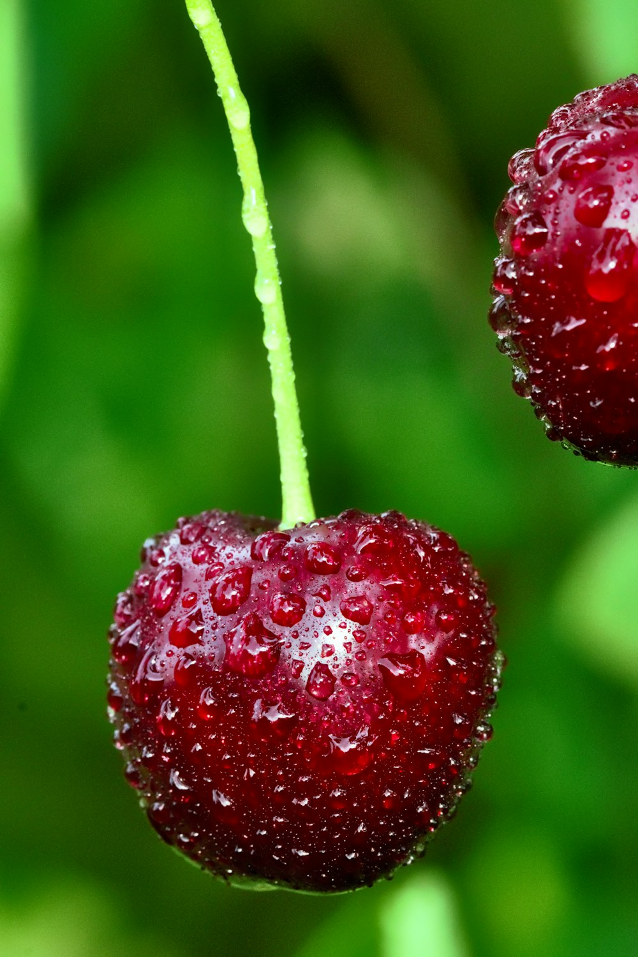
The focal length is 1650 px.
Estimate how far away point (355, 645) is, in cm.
8.5
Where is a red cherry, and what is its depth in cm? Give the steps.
Location: (304, 692)
Opposite edges: (131, 784), (484, 597)
Span in the image = sqrt((484 - 131)^2 + (784 - 597)^2) = 399 px
Physical span ≈ 2.1 cm
Distance = focal length * physical span / span in the image = 1650 * 2.1 / 399 = 8.7 cm
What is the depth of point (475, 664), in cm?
8.9
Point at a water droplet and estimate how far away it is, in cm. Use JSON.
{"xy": [252, 647], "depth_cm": 8.5}
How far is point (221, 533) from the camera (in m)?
0.09
